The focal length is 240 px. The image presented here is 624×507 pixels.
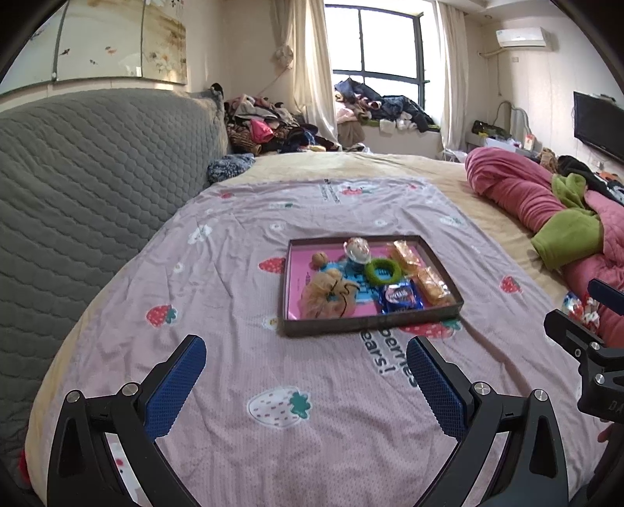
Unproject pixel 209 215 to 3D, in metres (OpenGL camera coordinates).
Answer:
(-0.308, 0.160, -0.692)

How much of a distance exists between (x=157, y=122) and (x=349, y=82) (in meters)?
2.67

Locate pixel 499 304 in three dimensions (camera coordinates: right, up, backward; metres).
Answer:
(0.367, -0.072, -0.351)

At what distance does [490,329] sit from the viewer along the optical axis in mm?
313

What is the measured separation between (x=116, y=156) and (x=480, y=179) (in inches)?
52.50

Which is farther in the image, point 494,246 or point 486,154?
point 486,154

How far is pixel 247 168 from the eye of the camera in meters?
1.27

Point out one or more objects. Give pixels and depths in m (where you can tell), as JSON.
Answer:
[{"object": "beige pouch", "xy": [327, 298], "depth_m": 0.376}, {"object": "blue biscuit packet", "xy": [402, 298], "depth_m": 0.364}, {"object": "strawberry-print sheet", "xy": [233, 390], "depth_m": 0.268}, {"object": "walnut", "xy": [320, 258], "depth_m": 0.470}, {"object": "green ring", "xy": [382, 270]}, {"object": "tray", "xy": [370, 322], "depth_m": 0.347}]

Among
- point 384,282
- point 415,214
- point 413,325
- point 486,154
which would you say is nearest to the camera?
point 413,325

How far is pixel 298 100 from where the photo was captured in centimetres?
208.1

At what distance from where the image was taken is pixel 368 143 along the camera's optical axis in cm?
250.4

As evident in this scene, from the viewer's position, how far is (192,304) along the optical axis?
398 mm

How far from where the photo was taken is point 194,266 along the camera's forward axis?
49.2 cm

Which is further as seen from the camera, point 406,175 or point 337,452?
point 406,175

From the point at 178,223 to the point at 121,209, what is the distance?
0.20 meters

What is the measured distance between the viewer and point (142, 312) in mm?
371

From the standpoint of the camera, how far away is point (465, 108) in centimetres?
206.0

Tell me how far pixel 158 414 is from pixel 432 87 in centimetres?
377.5
